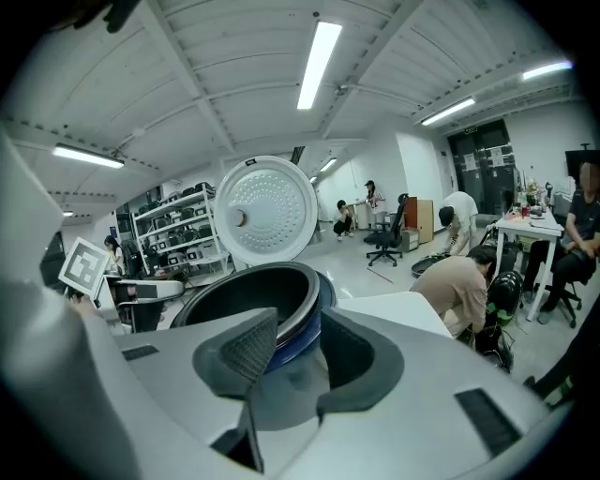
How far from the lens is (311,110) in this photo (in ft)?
6.707

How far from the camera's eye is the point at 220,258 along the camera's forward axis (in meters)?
2.125

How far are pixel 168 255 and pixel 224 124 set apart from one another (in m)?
2.820

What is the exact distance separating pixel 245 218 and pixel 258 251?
89 millimetres

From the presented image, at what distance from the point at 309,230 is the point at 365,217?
12.173 feet

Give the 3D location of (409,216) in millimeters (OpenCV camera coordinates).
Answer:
(2210, -428, 2385)

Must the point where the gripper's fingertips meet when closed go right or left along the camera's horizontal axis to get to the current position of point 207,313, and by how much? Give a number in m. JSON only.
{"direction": "left", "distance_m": 0.159}

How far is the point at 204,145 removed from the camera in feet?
7.564

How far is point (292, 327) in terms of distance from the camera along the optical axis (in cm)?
13.5

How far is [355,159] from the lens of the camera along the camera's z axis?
3560 millimetres

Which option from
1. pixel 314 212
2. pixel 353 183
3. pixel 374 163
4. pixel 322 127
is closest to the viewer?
pixel 314 212

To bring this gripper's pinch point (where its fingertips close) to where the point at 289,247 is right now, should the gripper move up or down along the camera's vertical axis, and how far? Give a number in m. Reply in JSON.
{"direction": "up", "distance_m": 0.030}

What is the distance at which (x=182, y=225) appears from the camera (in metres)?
2.416

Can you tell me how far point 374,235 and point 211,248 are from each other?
293.5 centimetres

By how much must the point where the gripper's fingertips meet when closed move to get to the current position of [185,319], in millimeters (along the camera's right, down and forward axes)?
(-157, 65, 50)

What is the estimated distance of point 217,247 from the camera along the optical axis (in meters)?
2.385

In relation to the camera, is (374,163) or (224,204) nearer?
(224,204)

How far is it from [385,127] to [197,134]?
12.263 feet

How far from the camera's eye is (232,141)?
8.215ft

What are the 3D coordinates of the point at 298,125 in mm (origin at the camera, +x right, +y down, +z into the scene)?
(11, -2325, 2482)

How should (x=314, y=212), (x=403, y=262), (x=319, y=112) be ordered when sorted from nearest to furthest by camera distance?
(x=314, y=212)
(x=403, y=262)
(x=319, y=112)

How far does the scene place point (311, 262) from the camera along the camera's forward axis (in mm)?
2886

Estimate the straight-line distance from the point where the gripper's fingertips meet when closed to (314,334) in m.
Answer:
0.062

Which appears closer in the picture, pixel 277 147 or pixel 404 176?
pixel 404 176

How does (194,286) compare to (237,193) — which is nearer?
(237,193)

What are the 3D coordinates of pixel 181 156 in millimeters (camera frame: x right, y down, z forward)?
(-2517, -1762, 2294)

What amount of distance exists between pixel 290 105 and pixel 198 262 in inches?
129.20
